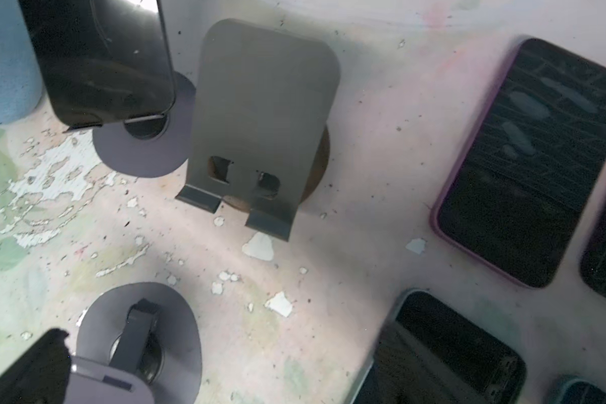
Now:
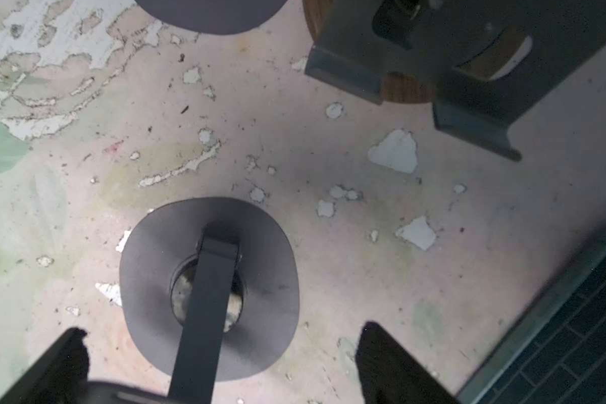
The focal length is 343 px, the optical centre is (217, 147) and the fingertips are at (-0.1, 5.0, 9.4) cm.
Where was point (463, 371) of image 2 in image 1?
out of view
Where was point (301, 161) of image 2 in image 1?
[200, 255]
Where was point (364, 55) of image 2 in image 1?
[211, 188]
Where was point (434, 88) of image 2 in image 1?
[249, 203]
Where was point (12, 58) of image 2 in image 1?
[26, 196]
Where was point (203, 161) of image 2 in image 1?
[137, 258]
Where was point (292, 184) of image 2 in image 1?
[194, 271]
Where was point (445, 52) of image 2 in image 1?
[244, 185]
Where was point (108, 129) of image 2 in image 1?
[79, 238]
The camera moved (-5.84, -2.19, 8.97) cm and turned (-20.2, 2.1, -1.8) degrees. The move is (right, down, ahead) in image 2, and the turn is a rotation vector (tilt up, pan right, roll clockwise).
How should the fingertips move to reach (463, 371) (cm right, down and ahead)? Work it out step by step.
Same point in image 1: out of view, so can't triangulate
Depth ≈ 15.5 cm
Right of the camera ≈ 11.2 cm
Down from the camera ≈ 9.5 cm
From the fingertips = (right, down, depth) − fingertips = (11.2, 9.5, 15.5) − (-0.1, 5.0, 9.4) = (11.3, 4.5, 6.1) cm
Is that point where the fingertips would close? no
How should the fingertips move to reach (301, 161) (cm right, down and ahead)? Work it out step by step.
Same point in image 1: (200, 255)
Lens distortion: small
With the camera's turn undone = (200, 255) rotated by (20.2, -2.1, 1.8) degrees = (187, 130)
Shift in x = 187 − 301 = -114 px
Pixels from centre = 187 − 217 = -30 px
Depth = (focal length × move right − pixels from centre × move ahead) / shift = (343 × (-5.84) − (-30) × 8.97) / (-114) = (-2003.12 − (-269.1)) / (-114) = -1734.02 / (-114) = 15.2 cm
Right of the camera = (x − centre x) × depth / focal length = (301 − 217) × 15.2 / 343 = 3.7 cm
Down from the camera = (y − centre y) × depth / focal length = (161 − 147) × 15.2 / 343 = 0.6 cm
From the fingertips = (right, down, depth) − fingertips = (3.7, 0.6, 15.2) − (-0.1, 5.0, 9.4) = (3.8, -4.4, 5.8) cm
Is that point where the fingertips would close? no
